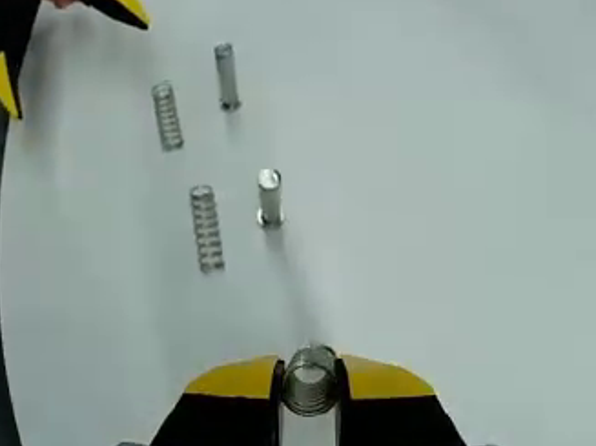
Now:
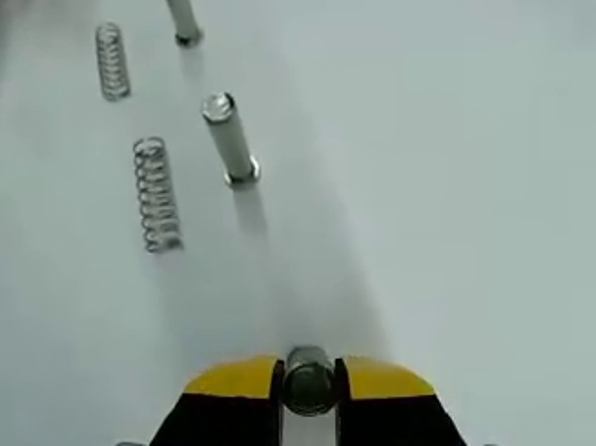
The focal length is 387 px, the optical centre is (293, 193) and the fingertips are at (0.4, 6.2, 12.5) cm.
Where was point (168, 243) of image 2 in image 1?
[215, 264]
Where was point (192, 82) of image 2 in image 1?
[233, 140]
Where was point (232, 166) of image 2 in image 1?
[266, 212]
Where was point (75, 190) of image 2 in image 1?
[138, 220]
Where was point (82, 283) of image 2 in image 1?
[144, 294]
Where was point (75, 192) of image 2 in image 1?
[138, 221]
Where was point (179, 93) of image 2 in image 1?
[223, 150]
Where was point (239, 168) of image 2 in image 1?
[271, 214]
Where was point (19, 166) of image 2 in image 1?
[82, 194]
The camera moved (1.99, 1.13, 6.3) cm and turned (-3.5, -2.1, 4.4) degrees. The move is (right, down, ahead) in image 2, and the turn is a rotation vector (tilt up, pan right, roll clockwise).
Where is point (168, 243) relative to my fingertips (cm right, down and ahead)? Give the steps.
Same point in image 1: (215, 264)
Lens distortion: small
Without the rotation = (215, 264) rotated by (3.5, 2.1, -4.4) degrees = (235, 245)
Disparity in x = 235 - 168 = 67 px
Pixels from centre = 235 - 293 = -58 px
Depth = (focal length · move right - pixels from centre · move ahead) / disparity = (387 · 1.99 - (-58) · 6.3) / 67 = (770.13 - (-365.4)) / 67 = 1135.53 / 67 = 16.9 cm
Right of the camera ≈ -5.7 cm
Down from the camera ≈ 2.3 cm
From the fingertips = (right, down, depth) - fingertips = (-5.7, 2.3, 16.9) - (0.4, 6.2, 12.5) = (-6.1, -3.9, 4.4) cm
Would closing now pinch that exact spot? no
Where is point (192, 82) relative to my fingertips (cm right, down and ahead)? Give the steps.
Same point in image 1: (233, 140)
Lens distortion: too large to triangulate
Depth by eye ≈ 19.5 cm
Right of the camera ≈ -5.4 cm
Down from the camera ≈ -5.9 cm
From the fingertips = (right, down, depth) - fingertips = (-5.4, -5.9, 19.5) - (0.4, 6.2, 12.5) = (-5.8, -12.1, 7.0) cm
Would closing now pinch that exact spot? no
